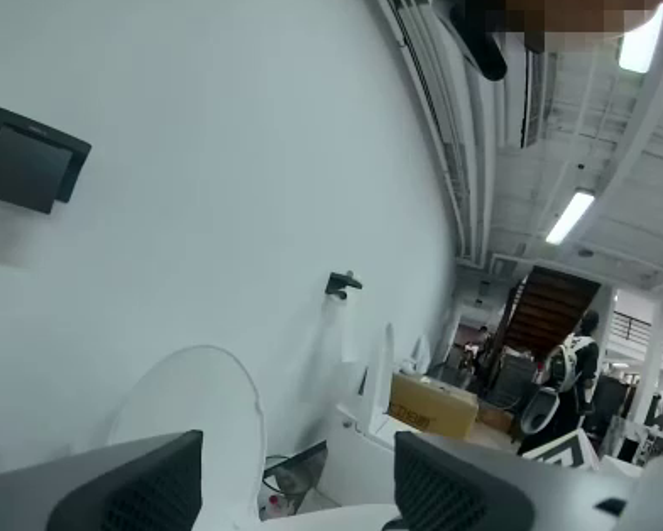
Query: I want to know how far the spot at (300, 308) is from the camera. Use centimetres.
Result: 100.6 cm
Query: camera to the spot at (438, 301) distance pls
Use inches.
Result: 145.0 in
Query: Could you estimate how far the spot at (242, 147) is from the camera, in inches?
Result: 26.8 in
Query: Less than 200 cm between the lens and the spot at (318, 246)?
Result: yes
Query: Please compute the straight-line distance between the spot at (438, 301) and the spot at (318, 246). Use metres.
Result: 3.164 m
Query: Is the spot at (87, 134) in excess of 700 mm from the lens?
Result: no
